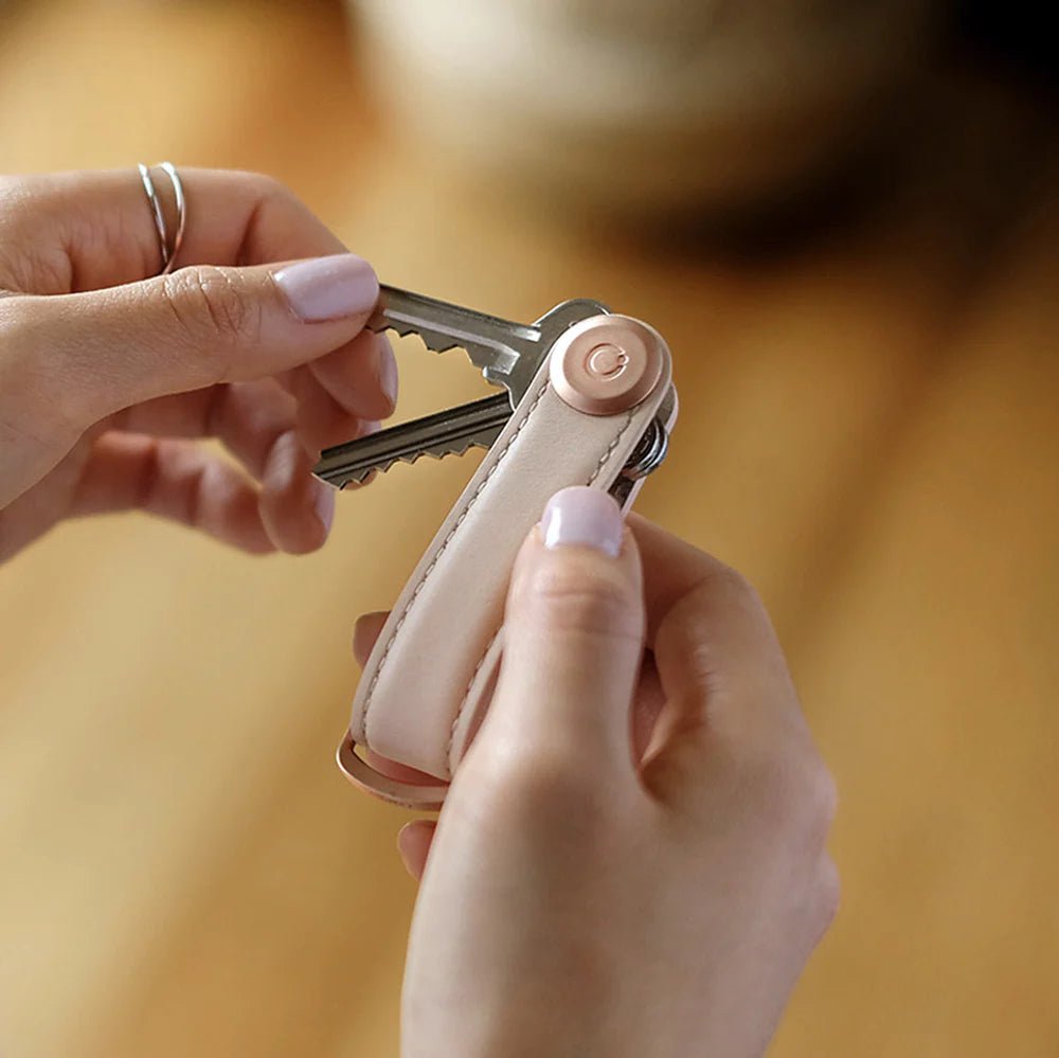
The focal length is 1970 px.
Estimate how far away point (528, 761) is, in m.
0.27
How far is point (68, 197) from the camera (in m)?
0.35
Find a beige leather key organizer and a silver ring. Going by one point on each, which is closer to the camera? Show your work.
Beige leather key organizer: at (472, 554), depth ≈ 30.6 cm
Silver ring: at (180, 214), depth ≈ 36.3 cm
Comparison: 30.6 < 36.3
Answer: beige leather key organizer
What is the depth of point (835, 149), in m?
0.48
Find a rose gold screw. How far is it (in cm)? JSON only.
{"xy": [606, 364], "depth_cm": 30.6}
